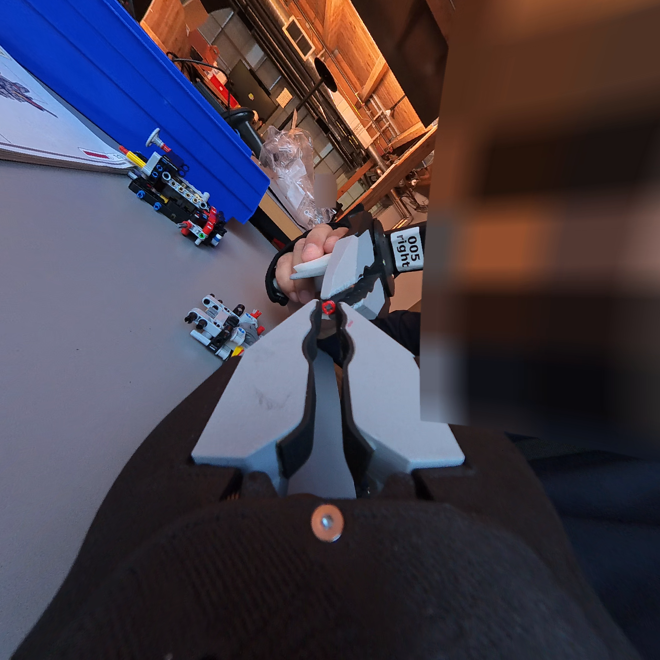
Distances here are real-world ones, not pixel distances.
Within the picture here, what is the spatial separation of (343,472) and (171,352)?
169 mm

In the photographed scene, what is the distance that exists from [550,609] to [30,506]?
0.446ft

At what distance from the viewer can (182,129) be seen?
33.2 centimetres

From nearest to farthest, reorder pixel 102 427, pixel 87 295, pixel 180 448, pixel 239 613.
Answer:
pixel 239 613 → pixel 180 448 → pixel 102 427 → pixel 87 295

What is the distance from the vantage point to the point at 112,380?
0.14 metres

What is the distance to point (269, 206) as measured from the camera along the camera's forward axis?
1.921 ft

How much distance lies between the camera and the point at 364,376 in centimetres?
8.7

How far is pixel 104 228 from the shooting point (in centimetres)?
20.5

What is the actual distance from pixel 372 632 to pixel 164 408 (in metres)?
0.14

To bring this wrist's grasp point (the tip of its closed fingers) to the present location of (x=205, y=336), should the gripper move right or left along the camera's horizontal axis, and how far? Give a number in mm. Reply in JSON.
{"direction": "left", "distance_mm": 90}

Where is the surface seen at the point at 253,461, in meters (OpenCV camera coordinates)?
(-0.018, 0.030, 0.064)

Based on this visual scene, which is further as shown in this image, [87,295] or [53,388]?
[87,295]

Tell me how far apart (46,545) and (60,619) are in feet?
0.22

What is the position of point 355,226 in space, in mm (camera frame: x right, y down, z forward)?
(19, -75, 202)

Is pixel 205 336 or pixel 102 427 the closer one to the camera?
pixel 102 427

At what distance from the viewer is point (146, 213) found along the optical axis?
0.27 meters

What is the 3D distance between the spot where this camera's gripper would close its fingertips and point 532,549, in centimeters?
12.2

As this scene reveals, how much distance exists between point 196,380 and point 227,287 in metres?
0.15

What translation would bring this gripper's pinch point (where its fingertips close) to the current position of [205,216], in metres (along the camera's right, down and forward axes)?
(-0.141, -0.114, 0.162)

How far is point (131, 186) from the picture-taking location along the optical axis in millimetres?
274

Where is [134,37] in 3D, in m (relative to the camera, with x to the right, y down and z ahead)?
(-0.192, -0.288, 0.272)

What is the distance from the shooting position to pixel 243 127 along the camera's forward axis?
76.6 cm

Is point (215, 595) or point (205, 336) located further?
point (205, 336)

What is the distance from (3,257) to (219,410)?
14.9cm

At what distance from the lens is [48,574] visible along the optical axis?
0.08m

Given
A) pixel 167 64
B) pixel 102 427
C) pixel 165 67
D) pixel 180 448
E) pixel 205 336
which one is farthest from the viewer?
pixel 167 64

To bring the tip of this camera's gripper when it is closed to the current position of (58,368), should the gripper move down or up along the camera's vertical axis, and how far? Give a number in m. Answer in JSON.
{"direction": "down", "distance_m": 0.032}
